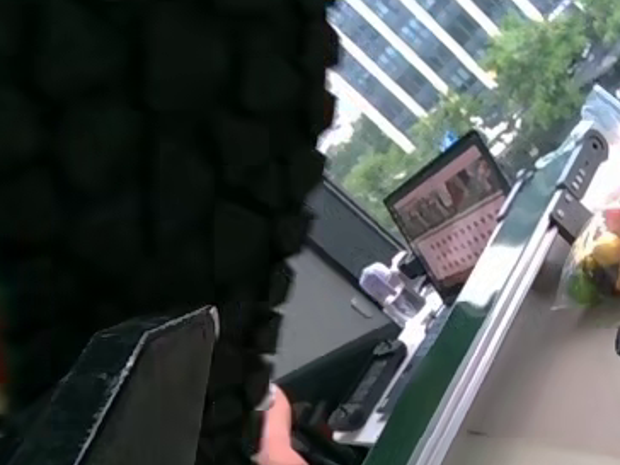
Q1. Which of these is closer to the viewer: pixel (x=530, y=193) or pixel (x=111, y=360)?
A1. Pixel (x=111, y=360)

Q2. Quick one: depth of pixel (x=22, y=438) (cm)?
A2. Approximately 6.4 cm

Q3. Range to pixel (x=96, y=375) (cm)?
A3. Approximately 7.2 cm

